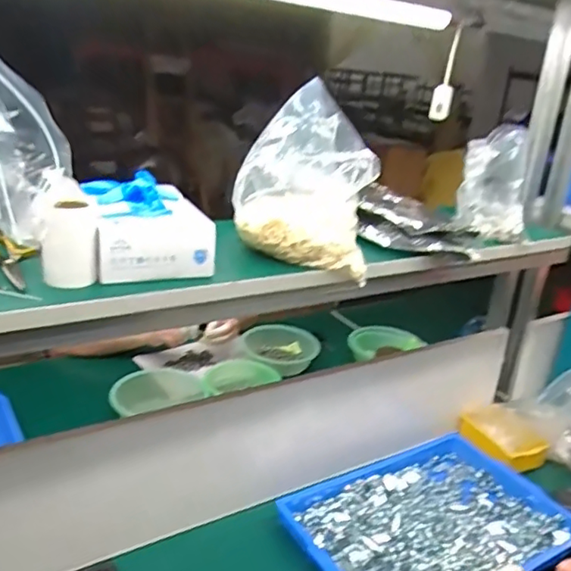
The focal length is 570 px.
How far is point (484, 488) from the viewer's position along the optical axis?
986mm

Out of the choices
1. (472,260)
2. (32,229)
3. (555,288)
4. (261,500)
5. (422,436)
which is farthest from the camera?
(555,288)

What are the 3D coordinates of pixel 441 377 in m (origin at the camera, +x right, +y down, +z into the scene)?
(0.290, 0.171, 1.050)

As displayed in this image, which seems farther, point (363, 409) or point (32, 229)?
point (363, 409)

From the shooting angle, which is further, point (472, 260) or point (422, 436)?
point (422, 436)

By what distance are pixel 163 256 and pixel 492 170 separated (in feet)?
1.837

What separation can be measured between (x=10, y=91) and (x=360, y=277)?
443 millimetres

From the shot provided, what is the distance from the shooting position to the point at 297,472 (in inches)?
36.47

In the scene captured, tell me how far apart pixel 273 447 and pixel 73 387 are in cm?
59.5

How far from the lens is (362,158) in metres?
0.654

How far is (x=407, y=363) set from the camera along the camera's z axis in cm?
99.4

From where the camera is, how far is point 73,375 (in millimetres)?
1252

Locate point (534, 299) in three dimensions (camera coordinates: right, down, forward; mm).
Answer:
(496, 28, 1129)

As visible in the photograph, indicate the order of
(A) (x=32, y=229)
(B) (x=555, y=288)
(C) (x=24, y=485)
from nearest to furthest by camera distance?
(A) (x=32, y=229) < (C) (x=24, y=485) < (B) (x=555, y=288)

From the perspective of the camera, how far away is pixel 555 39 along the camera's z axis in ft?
3.021

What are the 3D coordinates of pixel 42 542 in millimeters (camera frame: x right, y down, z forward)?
(-310, 329, 724)

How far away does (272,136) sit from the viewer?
0.698 meters

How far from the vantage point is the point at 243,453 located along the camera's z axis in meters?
0.844

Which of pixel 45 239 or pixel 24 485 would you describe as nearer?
pixel 45 239

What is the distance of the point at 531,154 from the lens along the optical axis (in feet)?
3.296

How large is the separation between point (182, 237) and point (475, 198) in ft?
1.698

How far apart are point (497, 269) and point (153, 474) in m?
0.605

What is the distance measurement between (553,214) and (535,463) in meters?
0.462
